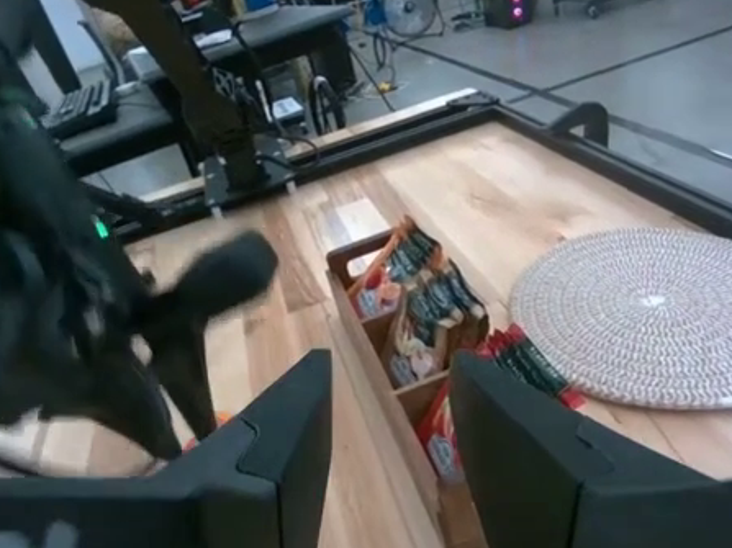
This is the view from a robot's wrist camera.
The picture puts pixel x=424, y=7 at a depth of five hundred eight centimetres.
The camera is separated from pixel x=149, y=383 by twenty-nine centimetres.
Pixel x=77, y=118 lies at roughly one hundred seven centimetres from the camera.
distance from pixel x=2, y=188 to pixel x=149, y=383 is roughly thirteen centimetres
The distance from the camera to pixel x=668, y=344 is thirty-six centimetres.
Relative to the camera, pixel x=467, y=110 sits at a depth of seventy-eight centimetres.
